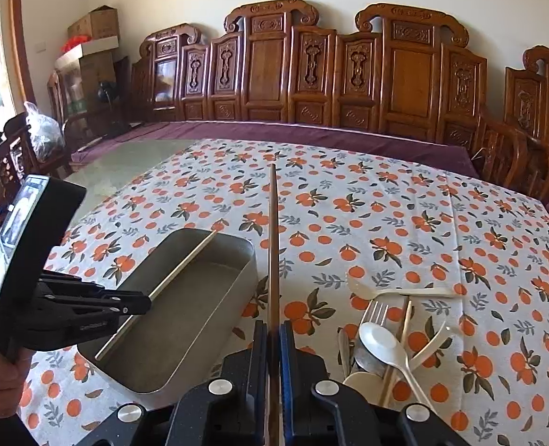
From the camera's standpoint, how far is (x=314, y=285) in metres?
0.343

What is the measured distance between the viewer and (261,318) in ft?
1.005

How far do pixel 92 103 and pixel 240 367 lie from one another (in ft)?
6.952

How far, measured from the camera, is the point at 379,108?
1191 millimetres

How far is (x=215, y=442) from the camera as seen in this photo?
0.190 ft

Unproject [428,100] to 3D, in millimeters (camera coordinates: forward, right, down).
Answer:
(1076, 674, -565)

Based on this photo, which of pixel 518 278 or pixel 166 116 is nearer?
pixel 518 278

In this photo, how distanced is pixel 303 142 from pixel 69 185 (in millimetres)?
1045

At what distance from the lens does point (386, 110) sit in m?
1.178

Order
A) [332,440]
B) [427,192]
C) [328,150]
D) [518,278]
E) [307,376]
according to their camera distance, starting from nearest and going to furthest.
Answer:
[332,440], [307,376], [518,278], [427,192], [328,150]

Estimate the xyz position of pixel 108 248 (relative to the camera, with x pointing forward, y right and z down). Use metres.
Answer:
(0.435, -0.282, 0.036)

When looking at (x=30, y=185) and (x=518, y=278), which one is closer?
(x=30, y=185)

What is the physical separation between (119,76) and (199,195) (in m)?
1.936

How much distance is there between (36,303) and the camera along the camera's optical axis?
0.127 metres

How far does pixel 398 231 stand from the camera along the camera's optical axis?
1.389ft

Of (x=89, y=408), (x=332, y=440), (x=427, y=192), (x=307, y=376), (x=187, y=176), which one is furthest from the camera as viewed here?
(x=187, y=176)

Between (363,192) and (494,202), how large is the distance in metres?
0.312

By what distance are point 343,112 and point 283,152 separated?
0.719 m

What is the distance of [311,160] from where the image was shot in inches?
26.41

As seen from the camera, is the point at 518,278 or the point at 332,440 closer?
the point at 332,440

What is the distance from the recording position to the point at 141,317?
31.0cm

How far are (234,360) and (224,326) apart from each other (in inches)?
7.57

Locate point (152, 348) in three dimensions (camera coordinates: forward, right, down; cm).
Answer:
(27.4, -13.4, 13.3)
